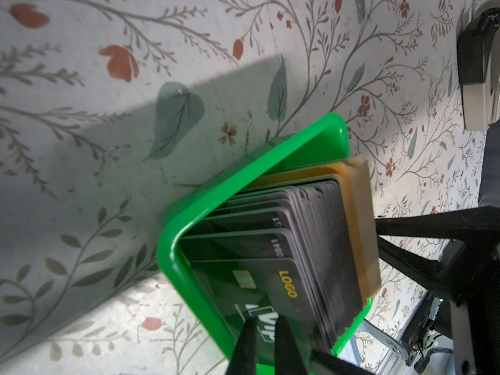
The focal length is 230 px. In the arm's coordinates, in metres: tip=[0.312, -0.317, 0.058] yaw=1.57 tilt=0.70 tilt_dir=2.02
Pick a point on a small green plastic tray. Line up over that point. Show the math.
Small green plastic tray: pixel (320, 144)
Where the gripper would land: (231, 302)
Offset right in the image ≈ 0.043 m
Offset up in the image ≈ 0.071 m
Image right, in the arm's axes = (cos(yaw), sin(yaw)) = (cos(1.57), sin(1.57)) = (0.001, 1.000)
Image up, in the arm's axes = (-sin(yaw), cos(yaw)) = (-1.000, 0.001)
Move = offset right · image right + offset up · image up = 0.043 · (0.001, 1.000) + 0.071 · (-1.000, 0.001) = (-0.071, 0.043) m
Target = tip + move = (0.312, -0.317) + (-0.071, 0.043) = (0.241, -0.274) m
Length of the move = √((-0.071)² + 0.043²) = 0.083 m
Lined up to begin with (within 0.02 m)? 0.083 ≥ 0.02, so no
